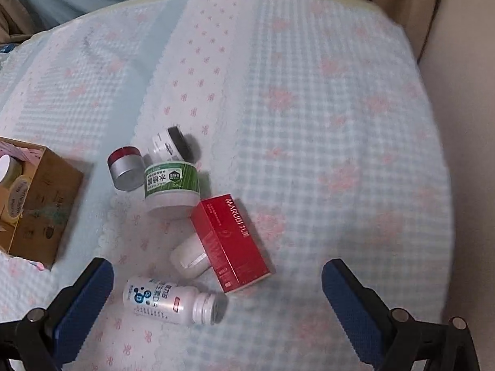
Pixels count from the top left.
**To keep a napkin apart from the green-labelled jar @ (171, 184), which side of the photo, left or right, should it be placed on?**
right

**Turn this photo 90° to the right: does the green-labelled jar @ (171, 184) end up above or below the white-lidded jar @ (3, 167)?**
below

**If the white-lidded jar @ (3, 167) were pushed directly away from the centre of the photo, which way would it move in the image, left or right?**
left

